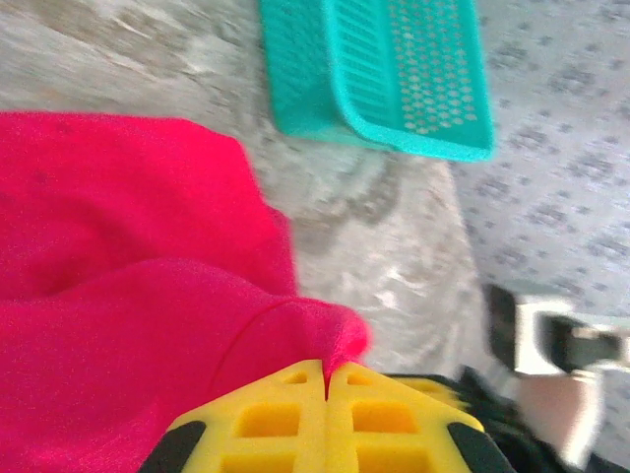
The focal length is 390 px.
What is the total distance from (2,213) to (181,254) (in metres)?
0.087

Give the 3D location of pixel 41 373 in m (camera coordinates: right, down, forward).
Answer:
(-0.108, 0.053, 0.149)

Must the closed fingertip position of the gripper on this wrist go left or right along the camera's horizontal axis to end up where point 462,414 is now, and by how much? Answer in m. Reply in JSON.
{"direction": "right", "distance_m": 0.023}

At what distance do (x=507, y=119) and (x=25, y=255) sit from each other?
574 millimetres

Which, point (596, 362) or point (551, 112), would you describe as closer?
point (596, 362)

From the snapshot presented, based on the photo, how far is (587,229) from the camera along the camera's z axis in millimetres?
527

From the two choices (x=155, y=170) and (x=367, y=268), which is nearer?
(x=155, y=170)

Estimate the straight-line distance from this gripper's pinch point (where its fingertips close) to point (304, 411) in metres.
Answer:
0.027

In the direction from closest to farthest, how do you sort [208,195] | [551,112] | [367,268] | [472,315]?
[208,195] → [367,268] → [551,112] → [472,315]

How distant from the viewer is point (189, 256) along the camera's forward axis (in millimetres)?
229

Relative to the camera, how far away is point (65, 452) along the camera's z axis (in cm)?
14.6

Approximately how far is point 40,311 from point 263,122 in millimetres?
225

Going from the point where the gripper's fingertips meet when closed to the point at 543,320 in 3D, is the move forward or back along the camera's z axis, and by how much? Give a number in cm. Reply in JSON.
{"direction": "forward", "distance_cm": 7.8}

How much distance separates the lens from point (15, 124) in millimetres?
197

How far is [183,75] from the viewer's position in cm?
28.3

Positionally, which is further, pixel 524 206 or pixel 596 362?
pixel 524 206

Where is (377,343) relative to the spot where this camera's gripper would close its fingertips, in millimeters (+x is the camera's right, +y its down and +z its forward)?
(59, 76, 310)

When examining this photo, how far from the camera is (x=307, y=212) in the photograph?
355 mm

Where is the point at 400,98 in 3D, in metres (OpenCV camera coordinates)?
(0.098, -0.169, 0.468)

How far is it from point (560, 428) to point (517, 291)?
0.208ft

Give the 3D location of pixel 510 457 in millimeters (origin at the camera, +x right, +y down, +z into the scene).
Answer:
(83, 97, 167)

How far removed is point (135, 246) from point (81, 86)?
0.355 feet

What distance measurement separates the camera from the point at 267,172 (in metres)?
0.327

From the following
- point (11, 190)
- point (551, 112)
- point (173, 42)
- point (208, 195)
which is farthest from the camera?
point (551, 112)

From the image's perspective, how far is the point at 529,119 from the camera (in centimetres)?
52.9

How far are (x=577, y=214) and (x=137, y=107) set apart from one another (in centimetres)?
55.3

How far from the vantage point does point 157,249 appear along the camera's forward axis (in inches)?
8.62
